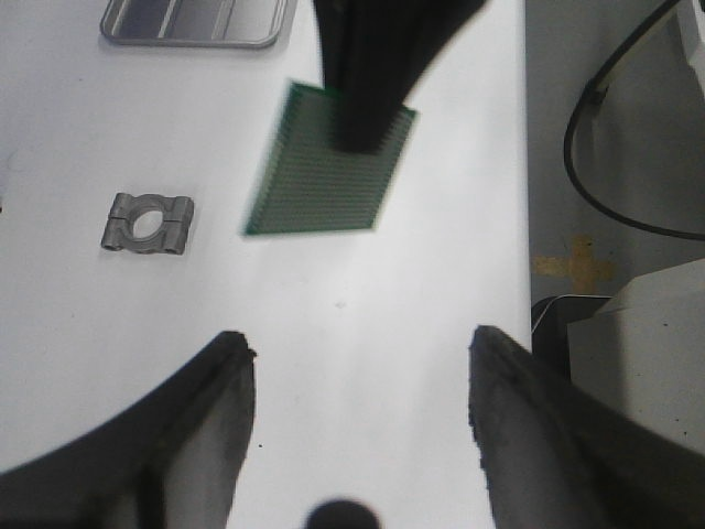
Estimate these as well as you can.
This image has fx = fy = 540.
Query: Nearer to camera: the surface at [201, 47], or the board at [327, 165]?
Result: the board at [327, 165]
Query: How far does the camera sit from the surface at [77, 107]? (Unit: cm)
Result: 40.9cm
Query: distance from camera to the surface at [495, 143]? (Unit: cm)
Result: 36.2cm
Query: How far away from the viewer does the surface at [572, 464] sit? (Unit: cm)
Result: 7.3cm
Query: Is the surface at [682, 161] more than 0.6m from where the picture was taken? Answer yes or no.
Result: yes
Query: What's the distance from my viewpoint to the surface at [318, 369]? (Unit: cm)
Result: 31.2cm
